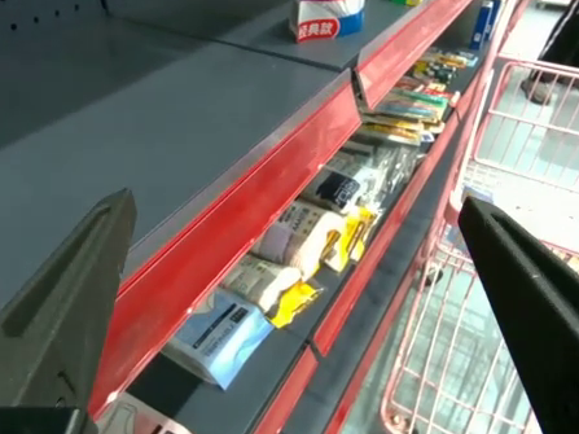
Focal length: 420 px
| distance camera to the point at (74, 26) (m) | 0.487 |
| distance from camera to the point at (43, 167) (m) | 0.270 |
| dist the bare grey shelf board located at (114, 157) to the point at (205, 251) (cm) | 9.7 |
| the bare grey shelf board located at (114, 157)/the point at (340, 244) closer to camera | bare grey shelf board located at (114, 157) |
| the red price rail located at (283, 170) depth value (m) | 0.294 |
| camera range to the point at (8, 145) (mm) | 291 |
